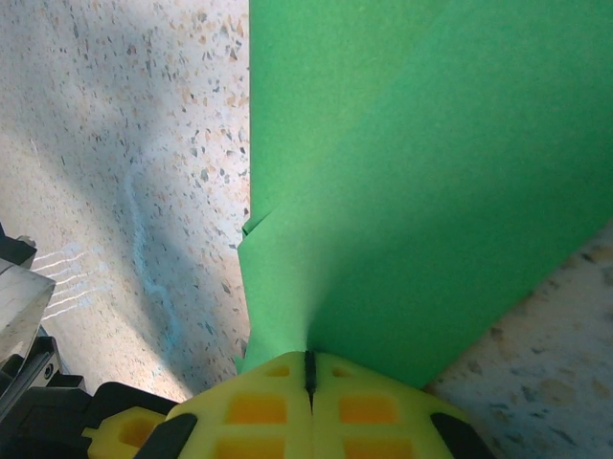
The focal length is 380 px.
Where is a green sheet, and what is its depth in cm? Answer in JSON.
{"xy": [443, 198], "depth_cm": 5.7}
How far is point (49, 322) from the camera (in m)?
0.48
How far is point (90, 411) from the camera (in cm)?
12.4
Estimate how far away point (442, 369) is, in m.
0.07
